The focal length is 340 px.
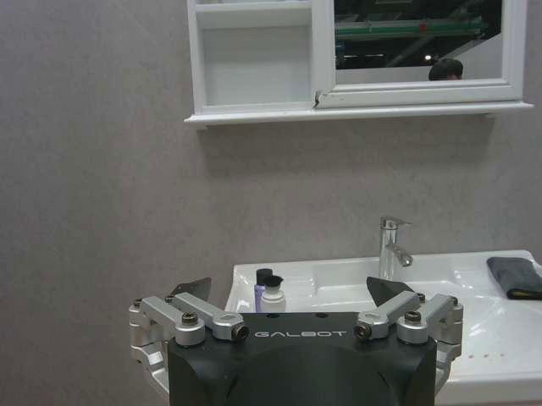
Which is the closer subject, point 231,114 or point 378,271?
point 231,114

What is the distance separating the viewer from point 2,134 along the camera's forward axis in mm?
840

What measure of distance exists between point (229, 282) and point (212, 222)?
0.174 meters

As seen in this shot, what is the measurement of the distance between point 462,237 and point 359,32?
61.0 cm

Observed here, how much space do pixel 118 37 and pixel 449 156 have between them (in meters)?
0.906

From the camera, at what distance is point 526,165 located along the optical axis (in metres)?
0.897

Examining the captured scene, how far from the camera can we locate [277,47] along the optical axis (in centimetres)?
84.0

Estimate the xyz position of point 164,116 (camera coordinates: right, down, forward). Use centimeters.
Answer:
(-27.7, -23.3, 85.1)

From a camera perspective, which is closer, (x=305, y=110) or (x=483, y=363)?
(x=483, y=363)

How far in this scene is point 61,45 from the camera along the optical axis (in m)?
0.819

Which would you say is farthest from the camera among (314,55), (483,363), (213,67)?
(213,67)

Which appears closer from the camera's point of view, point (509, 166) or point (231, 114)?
point (231, 114)

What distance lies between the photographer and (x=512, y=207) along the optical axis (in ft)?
2.999

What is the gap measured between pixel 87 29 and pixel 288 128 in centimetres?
55.5

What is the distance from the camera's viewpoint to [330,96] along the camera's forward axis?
2.442 ft

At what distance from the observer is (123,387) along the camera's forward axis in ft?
3.131

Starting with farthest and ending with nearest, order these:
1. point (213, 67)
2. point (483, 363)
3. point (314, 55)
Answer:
point (213, 67), point (314, 55), point (483, 363)

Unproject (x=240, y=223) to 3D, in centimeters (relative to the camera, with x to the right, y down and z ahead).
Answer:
(-8.7, 4.5, 89.6)

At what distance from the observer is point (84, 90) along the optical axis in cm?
83.5

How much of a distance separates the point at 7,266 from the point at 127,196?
0.380 m

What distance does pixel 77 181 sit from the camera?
0.863 meters

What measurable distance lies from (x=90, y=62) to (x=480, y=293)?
1.131 meters

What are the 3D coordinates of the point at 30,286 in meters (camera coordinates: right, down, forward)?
(-0.657, 0.216, 0.894)
